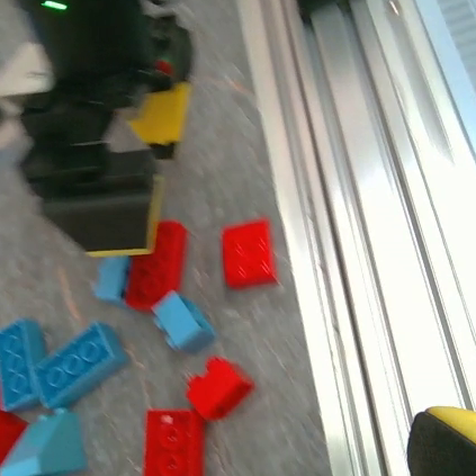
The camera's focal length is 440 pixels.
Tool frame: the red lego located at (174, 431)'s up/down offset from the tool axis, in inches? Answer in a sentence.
On the wrist cam picture, the red lego located at (174, 431) is away from where the fingers aim, vertically, by 5.4 inches down.
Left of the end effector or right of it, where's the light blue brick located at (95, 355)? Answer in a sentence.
With the gripper as reference, the light blue brick located at (95, 355) sits to the left.
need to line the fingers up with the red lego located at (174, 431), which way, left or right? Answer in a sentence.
The side of the gripper that the red lego located at (174, 431) is on is the left.
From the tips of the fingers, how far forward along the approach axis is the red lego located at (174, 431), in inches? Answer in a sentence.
Depth-wise, along the approach, the red lego located at (174, 431) lies in front of the fingers by 5.0 inches.
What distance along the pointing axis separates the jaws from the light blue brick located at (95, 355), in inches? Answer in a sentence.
Ignoring sideways offset, the light blue brick located at (95, 355) is ahead of the fingertips along the approach axis by 7.0 inches.
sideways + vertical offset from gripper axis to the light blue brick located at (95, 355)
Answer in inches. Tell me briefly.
Move the gripper 2.8 inches left and 4.8 inches down.
